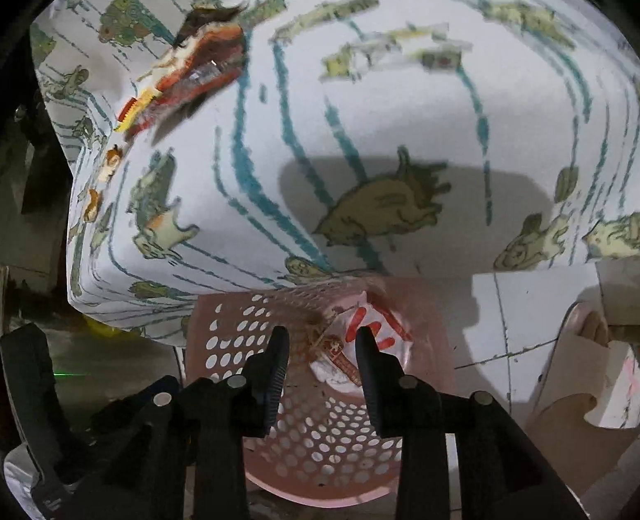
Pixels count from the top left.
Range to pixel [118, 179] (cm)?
12.6
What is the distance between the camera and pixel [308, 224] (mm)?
78
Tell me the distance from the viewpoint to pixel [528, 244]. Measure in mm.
75
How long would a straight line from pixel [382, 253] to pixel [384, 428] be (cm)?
5.8
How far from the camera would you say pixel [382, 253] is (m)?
0.087
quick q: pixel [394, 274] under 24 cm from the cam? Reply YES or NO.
YES
